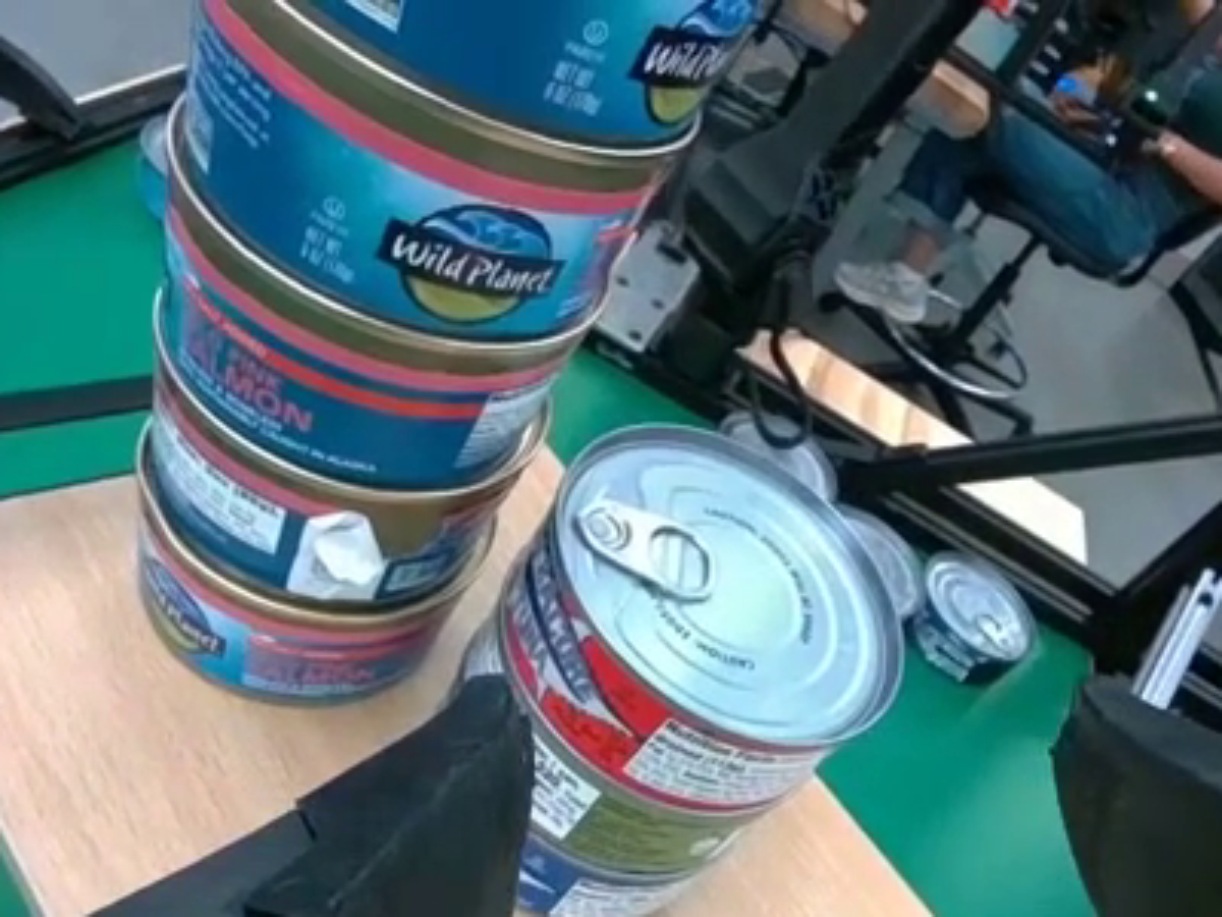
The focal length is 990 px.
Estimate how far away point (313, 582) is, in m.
0.22
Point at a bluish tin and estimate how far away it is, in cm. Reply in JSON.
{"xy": [591, 71], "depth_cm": 14.1}
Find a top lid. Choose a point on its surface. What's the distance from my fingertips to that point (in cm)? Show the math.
Where the fingertips would meet: at (791, 732), depth ≈ 11.0 cm
Top lid: at (722, 576), depth ≈ 21.0 cm
Forward = object depth - fingertip depth = 21.0 - 11.0 = 10.0 cm
Right of the fingertips ≈ -0.5 cm
Down from the fingertips ≈ -1.6 cm
Total distance = √(forward² + right² + down²) = √(10.0² + (-0.5)² + (-1.6)²) = 10.1 cm
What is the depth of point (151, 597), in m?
0.24
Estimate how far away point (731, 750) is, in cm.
19.1
